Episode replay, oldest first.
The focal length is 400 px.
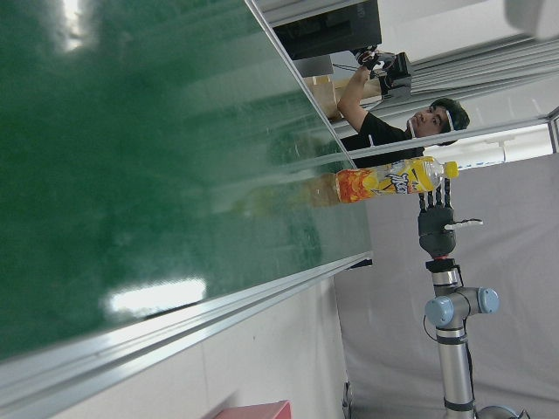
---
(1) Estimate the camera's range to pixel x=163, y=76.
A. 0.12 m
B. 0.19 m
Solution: B
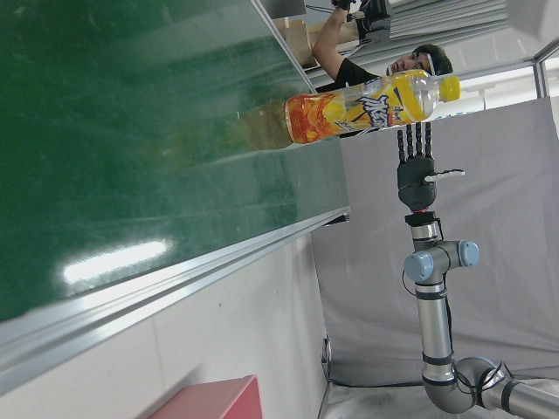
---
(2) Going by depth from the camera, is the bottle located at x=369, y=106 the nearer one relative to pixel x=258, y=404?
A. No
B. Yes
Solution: B
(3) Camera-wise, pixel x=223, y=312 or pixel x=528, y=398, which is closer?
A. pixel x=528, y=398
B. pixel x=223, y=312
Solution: B
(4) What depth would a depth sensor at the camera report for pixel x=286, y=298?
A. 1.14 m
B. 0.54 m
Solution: A
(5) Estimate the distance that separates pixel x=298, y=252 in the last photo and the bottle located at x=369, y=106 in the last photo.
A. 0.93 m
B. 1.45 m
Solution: A
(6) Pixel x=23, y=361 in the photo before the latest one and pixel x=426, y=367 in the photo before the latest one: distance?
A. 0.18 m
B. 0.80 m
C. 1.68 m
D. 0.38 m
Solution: C
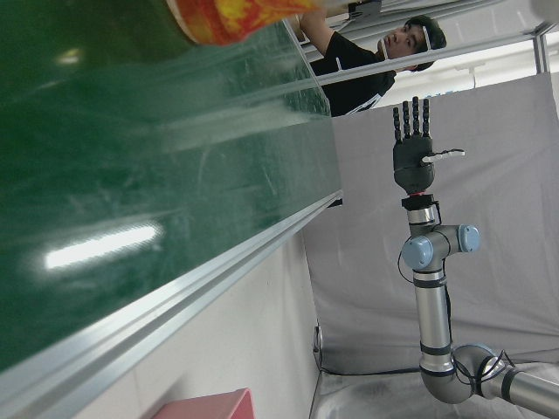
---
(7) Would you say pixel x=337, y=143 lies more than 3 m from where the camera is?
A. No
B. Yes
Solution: A
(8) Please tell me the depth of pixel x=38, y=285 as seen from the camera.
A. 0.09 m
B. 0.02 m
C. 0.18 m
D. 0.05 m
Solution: A
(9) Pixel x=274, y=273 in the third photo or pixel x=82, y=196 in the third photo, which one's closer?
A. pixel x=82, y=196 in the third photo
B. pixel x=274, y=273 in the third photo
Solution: A
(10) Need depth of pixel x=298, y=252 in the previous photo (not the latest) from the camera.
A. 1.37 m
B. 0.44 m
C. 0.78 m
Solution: A
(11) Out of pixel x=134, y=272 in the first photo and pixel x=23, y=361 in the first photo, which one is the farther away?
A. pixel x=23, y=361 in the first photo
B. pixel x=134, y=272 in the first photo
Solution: B
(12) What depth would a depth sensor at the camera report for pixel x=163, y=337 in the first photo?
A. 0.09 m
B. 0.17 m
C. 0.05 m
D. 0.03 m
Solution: B
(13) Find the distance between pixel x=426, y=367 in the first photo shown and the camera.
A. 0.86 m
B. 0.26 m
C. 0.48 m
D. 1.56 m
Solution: D
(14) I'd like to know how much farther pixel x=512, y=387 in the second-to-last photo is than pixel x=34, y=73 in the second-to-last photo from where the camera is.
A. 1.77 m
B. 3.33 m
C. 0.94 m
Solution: C
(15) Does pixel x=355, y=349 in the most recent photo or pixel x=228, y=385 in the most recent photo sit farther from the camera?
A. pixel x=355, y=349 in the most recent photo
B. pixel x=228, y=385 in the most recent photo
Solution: A
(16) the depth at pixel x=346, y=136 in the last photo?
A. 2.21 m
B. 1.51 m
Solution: B
